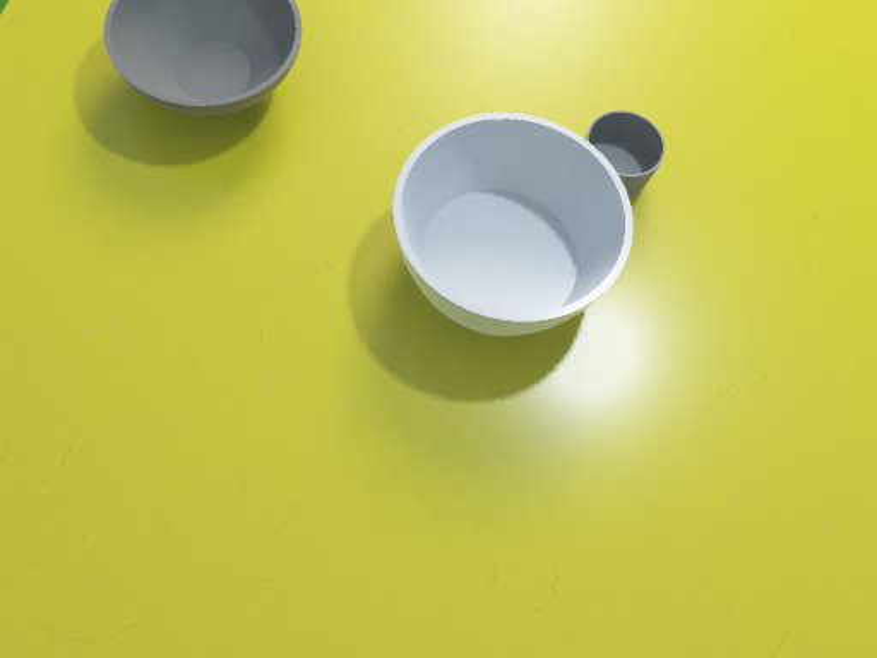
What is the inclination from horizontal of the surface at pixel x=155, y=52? 41°.
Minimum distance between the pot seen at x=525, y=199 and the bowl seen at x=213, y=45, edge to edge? 8.1cm.
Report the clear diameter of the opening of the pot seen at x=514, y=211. 10.4cm.
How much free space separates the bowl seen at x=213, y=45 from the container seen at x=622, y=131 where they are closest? 15.1cm.
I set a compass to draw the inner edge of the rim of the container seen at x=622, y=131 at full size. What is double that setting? 3.8cm.
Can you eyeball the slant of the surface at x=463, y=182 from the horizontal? 68°.
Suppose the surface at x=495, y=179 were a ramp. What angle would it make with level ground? 68°.
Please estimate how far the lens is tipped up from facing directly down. 25°.
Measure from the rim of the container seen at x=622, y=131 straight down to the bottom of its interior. 2.0cm.
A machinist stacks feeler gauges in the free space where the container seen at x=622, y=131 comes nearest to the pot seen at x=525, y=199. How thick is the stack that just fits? 1.2cm.
